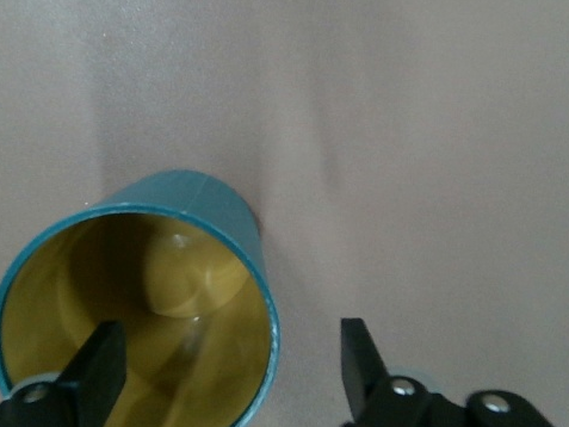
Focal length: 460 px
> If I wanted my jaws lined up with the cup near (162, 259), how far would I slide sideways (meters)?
0.036 meters left
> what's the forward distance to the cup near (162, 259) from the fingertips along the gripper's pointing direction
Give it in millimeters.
57 millimeters
